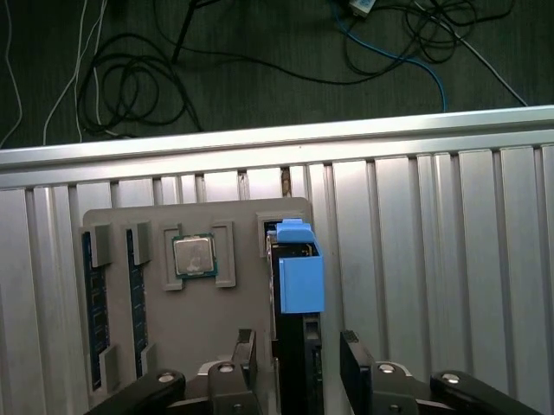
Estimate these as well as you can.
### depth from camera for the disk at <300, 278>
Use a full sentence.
From the viewpoint of this photo, the disk at <300, 278> is 15.9 cm away.

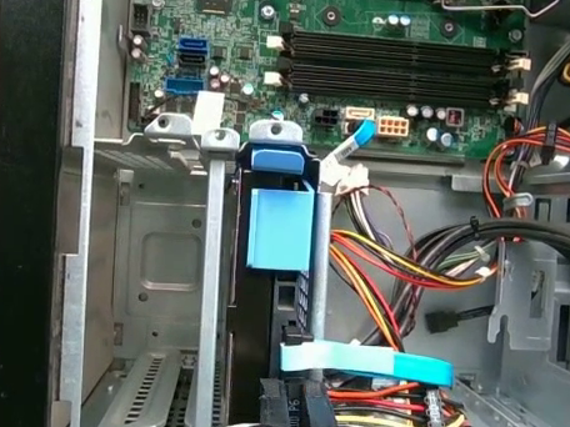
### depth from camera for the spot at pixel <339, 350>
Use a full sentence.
From the viewpoint of this photo, the spot at pixel <339, 350> is 15.7 cm away.

